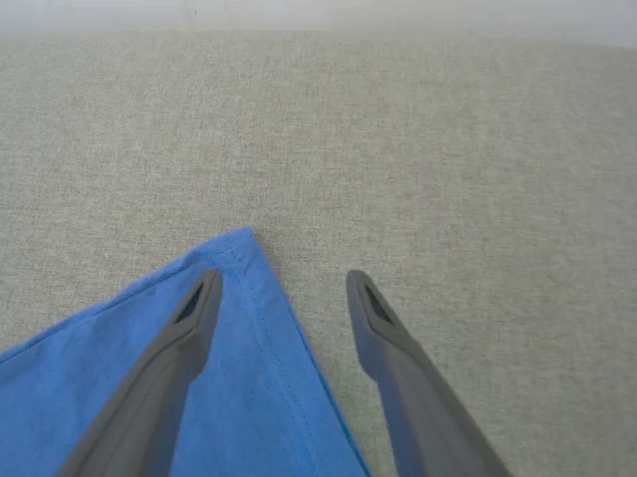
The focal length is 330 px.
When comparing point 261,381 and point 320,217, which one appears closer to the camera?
point 261,381

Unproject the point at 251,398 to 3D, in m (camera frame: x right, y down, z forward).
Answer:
(-0.028, 0.068, 0.132)

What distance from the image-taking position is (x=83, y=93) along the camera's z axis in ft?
0.668

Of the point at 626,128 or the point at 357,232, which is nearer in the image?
the point at 357,232

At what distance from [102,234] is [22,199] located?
57mm

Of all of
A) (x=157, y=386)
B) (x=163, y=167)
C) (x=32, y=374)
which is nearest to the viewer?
(x=157, y=386)

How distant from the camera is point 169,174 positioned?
175 millimetres

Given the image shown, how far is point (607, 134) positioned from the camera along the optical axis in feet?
0.678

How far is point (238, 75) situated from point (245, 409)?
0.197 m

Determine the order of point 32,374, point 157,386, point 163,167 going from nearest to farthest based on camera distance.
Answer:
point 157,386 < point 32,374 < point 163,167

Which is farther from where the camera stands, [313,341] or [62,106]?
[62,106]

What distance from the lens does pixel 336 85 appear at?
21.1 centimetres

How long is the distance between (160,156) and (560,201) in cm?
21.7

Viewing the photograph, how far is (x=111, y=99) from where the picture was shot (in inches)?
7.90

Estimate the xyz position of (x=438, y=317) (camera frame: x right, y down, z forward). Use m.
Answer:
(0.055, 0.036, 0.153)

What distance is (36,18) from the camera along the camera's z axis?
1.091 feet

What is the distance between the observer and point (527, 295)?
16.0 cm

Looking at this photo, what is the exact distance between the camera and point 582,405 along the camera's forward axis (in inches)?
5.68

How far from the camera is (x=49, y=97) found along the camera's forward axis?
201 millimetres

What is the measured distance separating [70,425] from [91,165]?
0.136 m

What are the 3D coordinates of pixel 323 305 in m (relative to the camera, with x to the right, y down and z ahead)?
(0.002, 0.031, 0.151)

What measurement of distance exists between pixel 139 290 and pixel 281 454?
0.098 m

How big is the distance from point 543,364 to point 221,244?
0.157m
